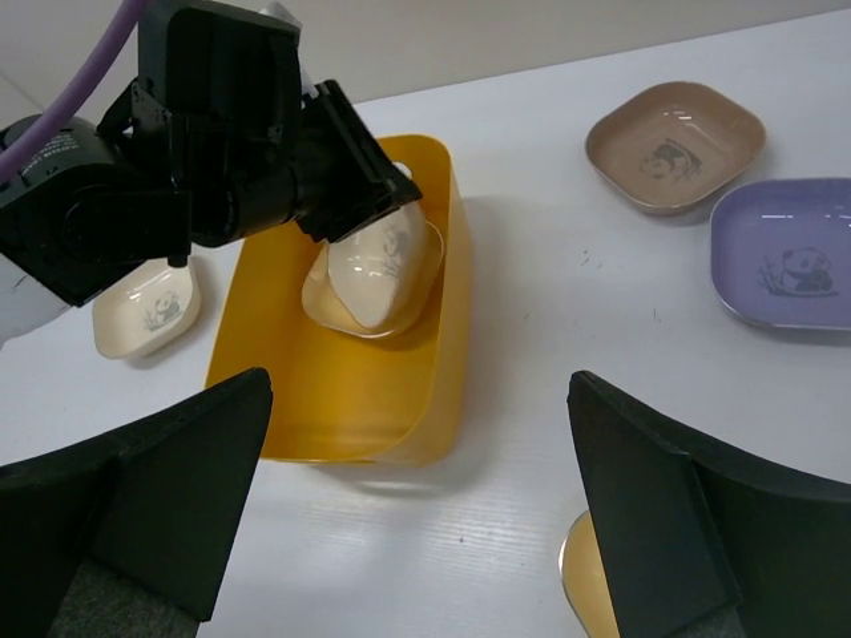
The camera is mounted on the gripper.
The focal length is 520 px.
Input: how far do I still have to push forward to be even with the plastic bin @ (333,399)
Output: Roughly 7.6 in.
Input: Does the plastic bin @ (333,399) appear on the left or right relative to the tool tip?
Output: Left, judging by the image.
